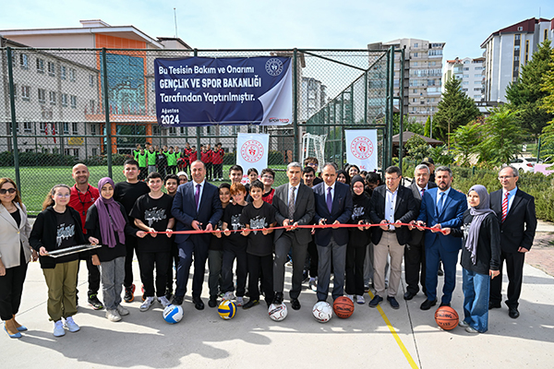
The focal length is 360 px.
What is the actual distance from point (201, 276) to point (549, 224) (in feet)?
33.4

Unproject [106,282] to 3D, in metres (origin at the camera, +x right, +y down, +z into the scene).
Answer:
(-2.25, 1.30, 4.77)

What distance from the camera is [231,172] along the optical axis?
19.4ft

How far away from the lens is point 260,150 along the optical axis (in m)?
7.99

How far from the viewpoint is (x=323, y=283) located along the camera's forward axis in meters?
5.20

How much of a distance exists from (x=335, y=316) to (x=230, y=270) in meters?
1.62

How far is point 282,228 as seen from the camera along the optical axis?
513 centimetres

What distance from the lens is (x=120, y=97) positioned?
27.9ft

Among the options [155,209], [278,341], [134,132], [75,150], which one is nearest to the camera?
[278,341]

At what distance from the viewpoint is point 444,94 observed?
5516 cm

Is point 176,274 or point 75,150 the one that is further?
point 75,150

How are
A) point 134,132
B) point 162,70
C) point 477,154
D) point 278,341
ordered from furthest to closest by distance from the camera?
point 477,154 → point 134,132 → point 162,70 → point 278,341

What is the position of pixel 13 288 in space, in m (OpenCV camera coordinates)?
(-3.14, 1.24, 4.30)

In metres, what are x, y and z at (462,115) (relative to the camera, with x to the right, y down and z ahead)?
(27.31, -10.15, 53.28)

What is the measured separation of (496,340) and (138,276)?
18.1 feet

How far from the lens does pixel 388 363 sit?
3.80 metres

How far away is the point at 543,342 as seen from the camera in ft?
13.7

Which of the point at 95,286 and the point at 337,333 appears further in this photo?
the point at 95,286

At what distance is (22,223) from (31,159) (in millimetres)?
25452

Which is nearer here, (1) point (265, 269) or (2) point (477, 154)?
(1) point (265, 269)

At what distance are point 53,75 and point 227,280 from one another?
9.78 m

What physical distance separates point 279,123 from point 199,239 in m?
3.95

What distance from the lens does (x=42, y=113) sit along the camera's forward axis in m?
9.02
